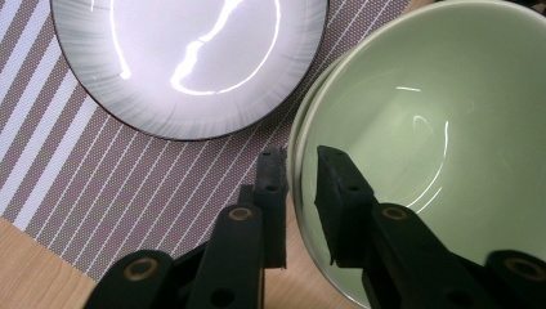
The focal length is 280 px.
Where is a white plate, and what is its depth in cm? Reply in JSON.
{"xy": [188, 66], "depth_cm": 20.5}
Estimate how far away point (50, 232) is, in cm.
23.5
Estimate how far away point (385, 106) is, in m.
0.170
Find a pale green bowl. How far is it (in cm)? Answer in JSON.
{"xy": [429, 103], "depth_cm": 16.8}
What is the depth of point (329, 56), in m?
0.203
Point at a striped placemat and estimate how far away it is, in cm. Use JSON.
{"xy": [112, 191], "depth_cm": 22.6}
